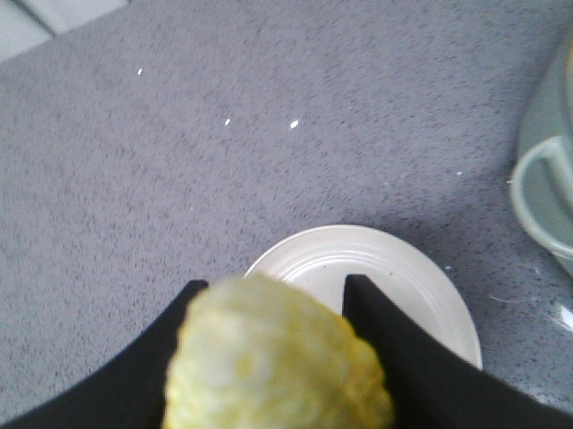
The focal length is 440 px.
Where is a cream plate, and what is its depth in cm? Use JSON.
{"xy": [313, 259], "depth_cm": 37.1}
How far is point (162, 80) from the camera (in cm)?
51.1
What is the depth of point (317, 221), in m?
0.399
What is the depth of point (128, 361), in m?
0.079
